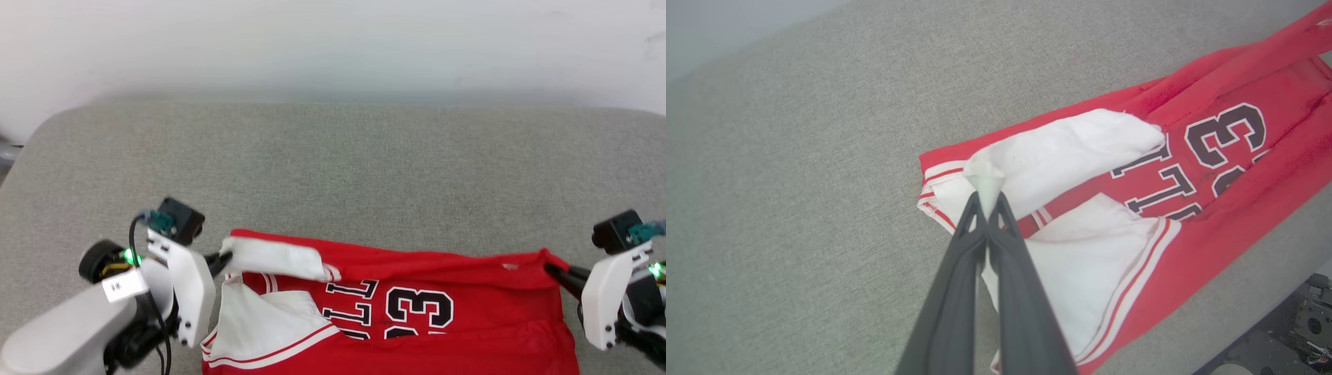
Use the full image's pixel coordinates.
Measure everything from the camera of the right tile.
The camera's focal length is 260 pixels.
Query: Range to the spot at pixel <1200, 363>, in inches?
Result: 7.7in.
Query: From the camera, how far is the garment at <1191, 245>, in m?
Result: 0.191m.
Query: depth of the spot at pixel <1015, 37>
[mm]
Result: 267mm.
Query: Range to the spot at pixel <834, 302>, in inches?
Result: 7.4in.
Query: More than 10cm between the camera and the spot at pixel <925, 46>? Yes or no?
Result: Yes.
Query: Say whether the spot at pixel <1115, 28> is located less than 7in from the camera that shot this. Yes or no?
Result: No.
